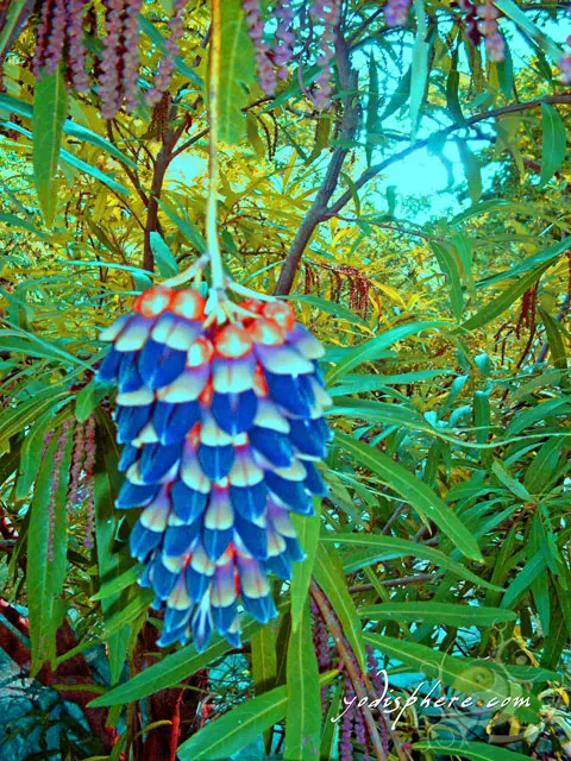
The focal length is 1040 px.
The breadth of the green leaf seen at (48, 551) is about 2.3 centimetres.
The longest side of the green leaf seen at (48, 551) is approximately 14.7 centimetres.
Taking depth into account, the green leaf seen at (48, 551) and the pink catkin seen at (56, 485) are 4.2 centimetres apart.
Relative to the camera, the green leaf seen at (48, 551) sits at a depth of 61.7 centimetres.
